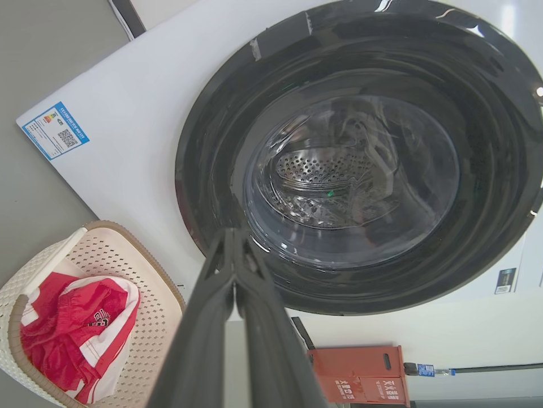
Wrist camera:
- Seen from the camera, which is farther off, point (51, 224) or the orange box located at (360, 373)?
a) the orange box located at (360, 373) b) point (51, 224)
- a
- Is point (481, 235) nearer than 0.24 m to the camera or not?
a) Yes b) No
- b
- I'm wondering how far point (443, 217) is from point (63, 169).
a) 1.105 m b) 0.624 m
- b
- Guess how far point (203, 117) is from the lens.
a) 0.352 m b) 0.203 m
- a
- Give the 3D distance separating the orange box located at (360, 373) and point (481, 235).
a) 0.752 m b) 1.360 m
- b
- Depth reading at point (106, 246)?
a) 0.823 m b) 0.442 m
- b
